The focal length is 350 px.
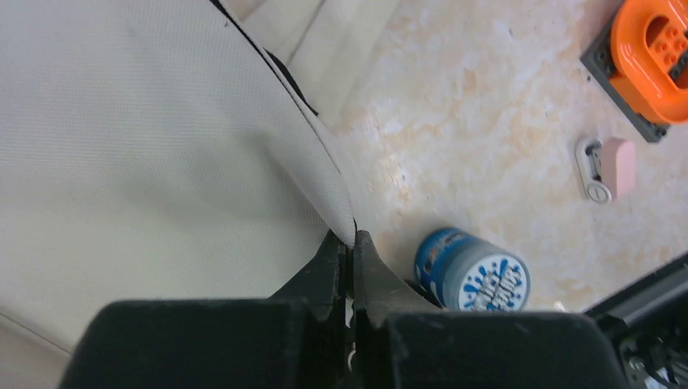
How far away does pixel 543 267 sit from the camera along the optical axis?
1.163 feet

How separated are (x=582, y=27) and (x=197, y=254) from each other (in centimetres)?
38.2

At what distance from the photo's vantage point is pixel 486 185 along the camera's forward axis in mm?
322

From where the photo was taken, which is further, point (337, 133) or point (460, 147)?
point (460, 147)

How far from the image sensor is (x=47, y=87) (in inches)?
6.89

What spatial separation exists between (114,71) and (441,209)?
0.839 ft

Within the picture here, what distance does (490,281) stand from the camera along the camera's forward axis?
255 millimetres

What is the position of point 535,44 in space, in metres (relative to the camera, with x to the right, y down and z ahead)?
(0.166, -0.134, 0.311)

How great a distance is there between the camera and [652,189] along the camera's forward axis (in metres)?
0.38

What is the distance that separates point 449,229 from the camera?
1.029 feet

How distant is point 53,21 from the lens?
0.539 feet

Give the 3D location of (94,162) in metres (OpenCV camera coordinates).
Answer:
(-0.142, -0.018, 0.193)

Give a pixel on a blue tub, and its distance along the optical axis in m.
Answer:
[472,271], 0.249 m

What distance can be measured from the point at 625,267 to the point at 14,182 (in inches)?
21.09

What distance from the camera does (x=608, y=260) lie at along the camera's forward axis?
376mm

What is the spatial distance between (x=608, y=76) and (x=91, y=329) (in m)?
0.41

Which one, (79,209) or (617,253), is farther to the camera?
(617,253)

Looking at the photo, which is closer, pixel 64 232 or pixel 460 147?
pixel 64 232
